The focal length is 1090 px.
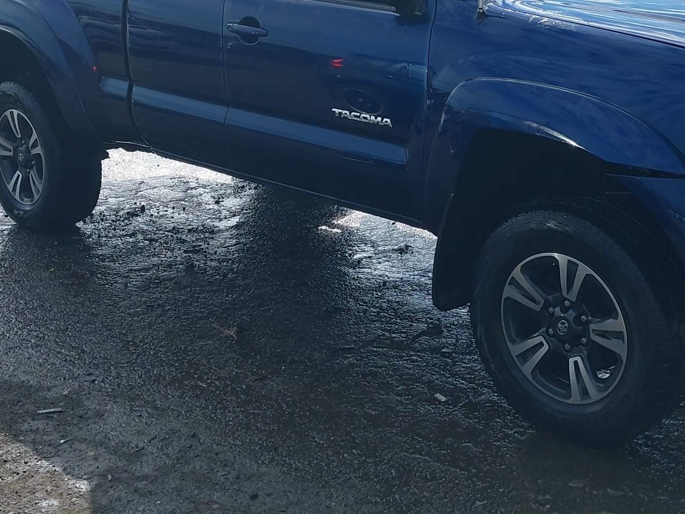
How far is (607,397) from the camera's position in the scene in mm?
3606

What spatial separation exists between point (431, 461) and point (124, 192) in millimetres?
4160

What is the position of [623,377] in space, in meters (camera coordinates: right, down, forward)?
(0.92, 0.40, 3.54)

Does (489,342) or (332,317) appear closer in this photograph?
(489,342)

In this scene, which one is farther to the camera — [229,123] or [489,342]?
[229,123]

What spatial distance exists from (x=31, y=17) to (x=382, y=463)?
3.32 metres

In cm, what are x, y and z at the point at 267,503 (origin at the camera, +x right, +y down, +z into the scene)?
(-23, 78, 361)

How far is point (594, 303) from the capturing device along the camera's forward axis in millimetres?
3654

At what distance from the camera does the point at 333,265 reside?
19.3ft

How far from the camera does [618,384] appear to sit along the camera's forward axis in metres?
3.56

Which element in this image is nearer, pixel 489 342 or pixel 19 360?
pixel 489 342

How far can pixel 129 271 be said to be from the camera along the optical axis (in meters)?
5.86

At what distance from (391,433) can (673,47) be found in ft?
5.59

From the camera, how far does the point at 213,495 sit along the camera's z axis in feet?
12.1

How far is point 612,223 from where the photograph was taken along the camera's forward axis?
350cm

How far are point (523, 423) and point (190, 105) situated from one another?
2.15 m

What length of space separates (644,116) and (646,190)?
0.24 metres

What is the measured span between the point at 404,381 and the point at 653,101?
1650 mm

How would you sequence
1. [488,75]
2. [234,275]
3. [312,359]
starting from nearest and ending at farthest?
[488,75], [312,359], [234,275]

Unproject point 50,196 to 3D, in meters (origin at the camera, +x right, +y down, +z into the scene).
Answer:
(-1.56, -0.34, 6.11)

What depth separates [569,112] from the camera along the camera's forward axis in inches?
137

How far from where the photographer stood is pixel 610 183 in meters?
3.61

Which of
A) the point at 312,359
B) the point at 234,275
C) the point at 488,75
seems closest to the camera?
the point at 488,75
